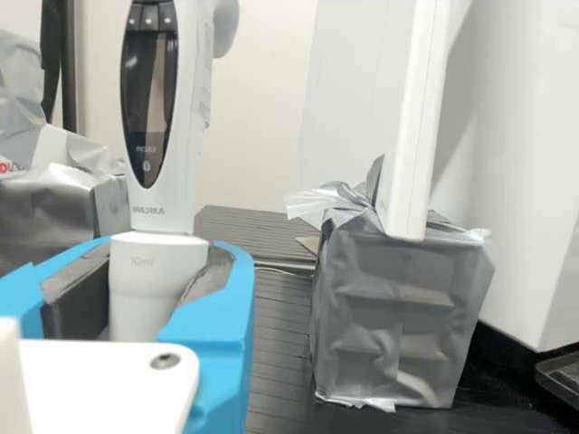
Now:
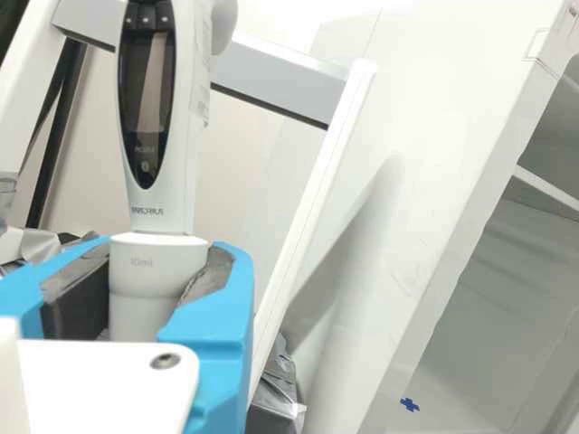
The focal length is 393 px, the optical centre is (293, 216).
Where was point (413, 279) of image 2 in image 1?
out of view
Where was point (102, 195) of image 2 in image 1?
hidden
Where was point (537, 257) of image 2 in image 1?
out of view
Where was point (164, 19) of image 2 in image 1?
moved
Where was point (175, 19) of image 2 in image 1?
moved
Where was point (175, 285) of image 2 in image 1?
moved
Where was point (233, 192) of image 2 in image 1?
[265, 132]
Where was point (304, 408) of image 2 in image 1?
[487, 232]
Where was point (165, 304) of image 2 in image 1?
moved
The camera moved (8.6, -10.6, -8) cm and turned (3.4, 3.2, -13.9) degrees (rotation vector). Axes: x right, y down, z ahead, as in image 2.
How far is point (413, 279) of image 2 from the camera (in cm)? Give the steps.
Same point in image 1: out of view, so can't triangulate
Depth ≈ 30.7 cm
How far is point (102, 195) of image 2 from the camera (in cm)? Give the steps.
Same point in image 1: hidden, so can't triangulate
Depth ≈ 114.8 cm
